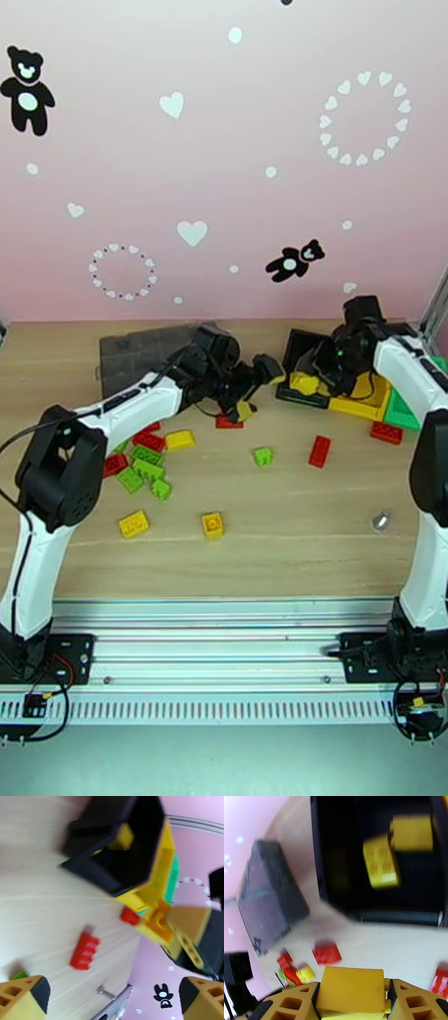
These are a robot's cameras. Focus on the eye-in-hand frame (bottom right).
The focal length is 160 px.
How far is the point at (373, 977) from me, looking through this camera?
I'd say 0.081 meters.

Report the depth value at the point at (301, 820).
0.250 meters from the camera.

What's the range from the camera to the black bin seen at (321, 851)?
The black bin seen at (321, 851) sits about 0.136 meters away.

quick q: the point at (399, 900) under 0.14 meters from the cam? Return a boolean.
false

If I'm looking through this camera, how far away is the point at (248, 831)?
0.311 meters.

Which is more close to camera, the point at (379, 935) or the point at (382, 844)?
The closer one is the point at (382, 844).

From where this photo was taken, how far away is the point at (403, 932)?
I'd say 0.183 meters.

